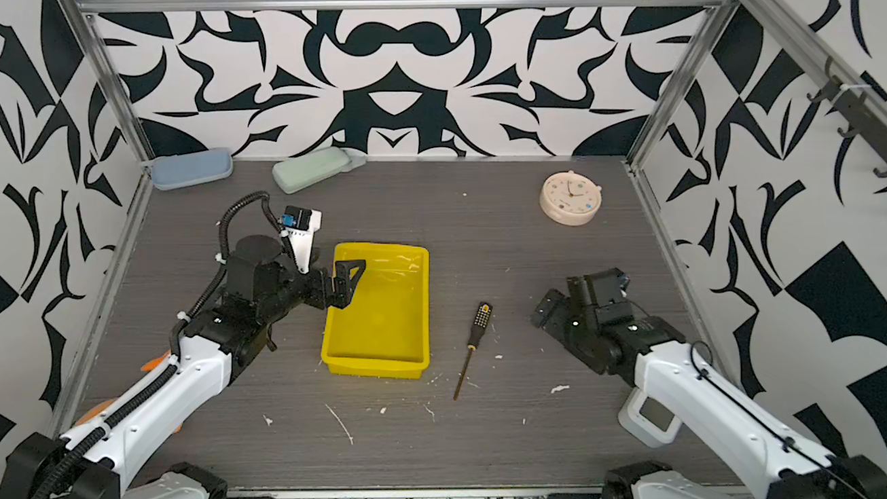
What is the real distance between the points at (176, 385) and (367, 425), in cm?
42.0
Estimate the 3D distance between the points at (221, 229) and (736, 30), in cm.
100.7
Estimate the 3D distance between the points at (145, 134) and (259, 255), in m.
0.745
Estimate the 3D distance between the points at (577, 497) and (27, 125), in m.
1.048
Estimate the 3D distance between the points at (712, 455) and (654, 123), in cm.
85.3
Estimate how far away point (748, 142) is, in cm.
91.8
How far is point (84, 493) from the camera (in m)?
0.402
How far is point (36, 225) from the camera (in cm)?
87.8
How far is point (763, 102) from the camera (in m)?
0.894
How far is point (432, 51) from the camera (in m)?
1.070
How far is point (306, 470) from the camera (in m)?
0.809
